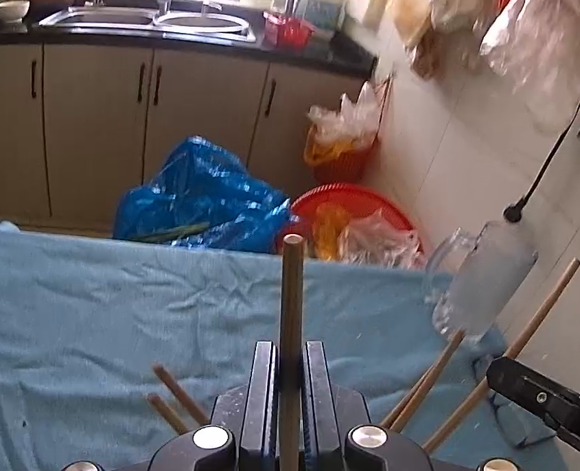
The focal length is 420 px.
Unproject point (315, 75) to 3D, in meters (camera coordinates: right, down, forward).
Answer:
(0.082, -0.520, 1.300)

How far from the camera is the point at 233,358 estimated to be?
0.415 meters

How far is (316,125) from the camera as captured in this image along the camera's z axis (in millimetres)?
1206

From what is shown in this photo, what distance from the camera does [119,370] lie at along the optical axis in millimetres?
366

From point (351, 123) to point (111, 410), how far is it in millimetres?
995

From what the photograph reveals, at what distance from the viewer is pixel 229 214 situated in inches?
29.22

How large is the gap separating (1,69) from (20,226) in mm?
631

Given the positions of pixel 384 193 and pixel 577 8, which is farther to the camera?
pixel 384 193

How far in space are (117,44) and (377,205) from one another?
2.967ft

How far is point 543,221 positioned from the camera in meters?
0.626

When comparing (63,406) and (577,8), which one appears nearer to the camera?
(63,406)

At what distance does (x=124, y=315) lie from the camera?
0.420m

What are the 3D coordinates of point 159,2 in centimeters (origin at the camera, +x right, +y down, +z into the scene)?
(-49.2, -88.5, 137.1)

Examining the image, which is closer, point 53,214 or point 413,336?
point 413,336

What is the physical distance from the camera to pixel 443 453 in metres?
0.375

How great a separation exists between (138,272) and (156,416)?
0.186m

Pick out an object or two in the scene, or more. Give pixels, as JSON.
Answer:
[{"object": "wooden chopstick", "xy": [292, 296]}]

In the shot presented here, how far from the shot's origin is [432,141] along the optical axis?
0.971m
